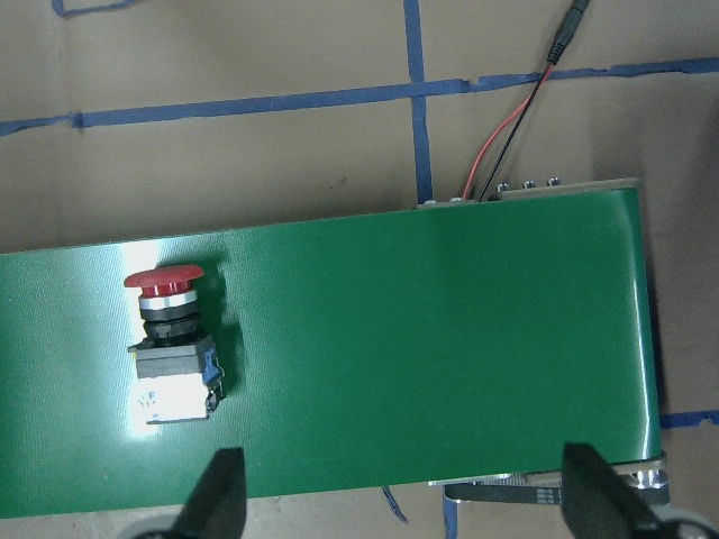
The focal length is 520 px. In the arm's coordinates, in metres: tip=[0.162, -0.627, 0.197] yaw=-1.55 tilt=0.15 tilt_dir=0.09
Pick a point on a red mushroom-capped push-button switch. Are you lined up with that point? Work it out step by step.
Red mushroom-capped push-button switch: pixel (171, 280)
Where the gripper would land: (388, 386)
Offset right in the image ~ -0.113 m
Offset up in the image ~ 0.060 m
Image right, in the arm's axes = (cos(yaw), sin(yaw)) = (cos(-1.55), sin(-1.55)) = (0.021, -1.000)
Image up, in the arm's axes = (-sin(yaw), cos(yaw)) = (1.000, 0.021)
Move = offset right * image right + offset up * image up = -0.113 * (0.021, -1.000) + 0.060 * (1.000, 0.021) = (0.058, 0.114) m
Goal = tip + move = (0.162, -0.627) + (0.058, 0.114) = (0.220, -0.513) m
Length of the move = sqrt(0.058**2 + 0.114**2) = 0.128 m
Lined up (within 0.02 m)? 0.128 >= 0.02, so no
